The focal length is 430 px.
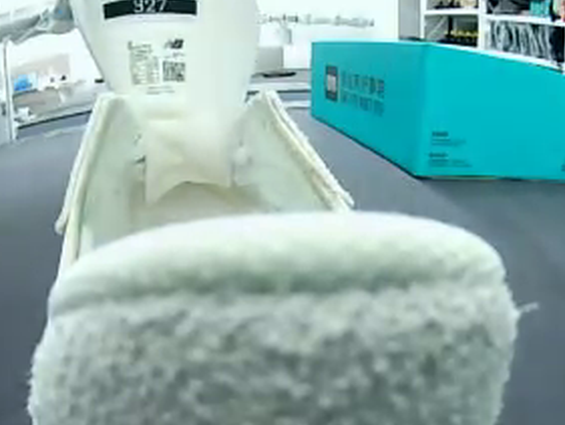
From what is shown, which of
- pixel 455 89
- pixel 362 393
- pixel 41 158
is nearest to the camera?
pixel 362 393

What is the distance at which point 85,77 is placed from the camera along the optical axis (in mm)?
3767

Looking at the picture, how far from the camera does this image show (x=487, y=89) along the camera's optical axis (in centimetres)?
39.8

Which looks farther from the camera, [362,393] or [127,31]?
[127,31]

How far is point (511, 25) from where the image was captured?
3.06 meters

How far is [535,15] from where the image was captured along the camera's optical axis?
8.945ft

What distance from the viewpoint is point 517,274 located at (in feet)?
0.81

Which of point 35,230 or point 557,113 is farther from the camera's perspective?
point 557,113

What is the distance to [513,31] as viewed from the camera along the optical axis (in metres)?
3.05

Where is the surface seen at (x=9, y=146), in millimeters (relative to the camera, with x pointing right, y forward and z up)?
(-579, 775, 177)

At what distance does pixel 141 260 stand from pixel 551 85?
520mm

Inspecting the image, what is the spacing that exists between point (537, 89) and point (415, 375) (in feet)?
1.60

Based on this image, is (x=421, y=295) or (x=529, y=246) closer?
(x=421, y=295)

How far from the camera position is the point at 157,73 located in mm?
154

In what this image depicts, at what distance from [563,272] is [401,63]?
268mm

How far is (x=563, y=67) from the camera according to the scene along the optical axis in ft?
8.44

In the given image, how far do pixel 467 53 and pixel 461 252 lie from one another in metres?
0.40

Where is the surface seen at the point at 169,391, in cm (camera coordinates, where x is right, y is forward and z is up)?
(-1.2, 4.2, -1.9)

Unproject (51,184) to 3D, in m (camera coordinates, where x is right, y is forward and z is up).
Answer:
(-0.268, 0.446, 0.045)

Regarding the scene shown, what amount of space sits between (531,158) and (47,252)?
50.7 cm

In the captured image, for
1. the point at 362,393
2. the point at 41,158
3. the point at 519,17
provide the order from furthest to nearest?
1. the point at 519,17
2. the point at 41,158
3. the point at 362,393

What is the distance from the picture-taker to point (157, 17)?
0.467 feet

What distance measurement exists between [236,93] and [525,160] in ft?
1.38
